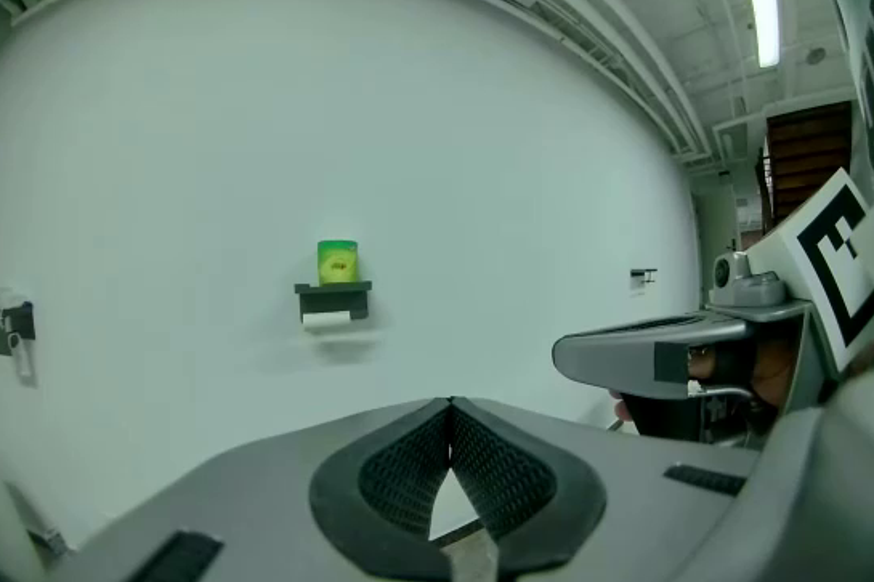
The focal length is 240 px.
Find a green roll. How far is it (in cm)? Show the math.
Position in the image: (335, 255)
Edge pixels: (336, 240), (338, 282)
Span in the image = √((338 - 336)² + (282 - 240)²) = 42 px
Actual span ≈ 9.2 cm
Distance from the camera = focal length × actual span / span in the image = 240 × 9.2 / 42 = 52.6 cm
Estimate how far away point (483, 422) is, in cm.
7.9
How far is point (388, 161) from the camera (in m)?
0.638
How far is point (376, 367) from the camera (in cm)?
61.6
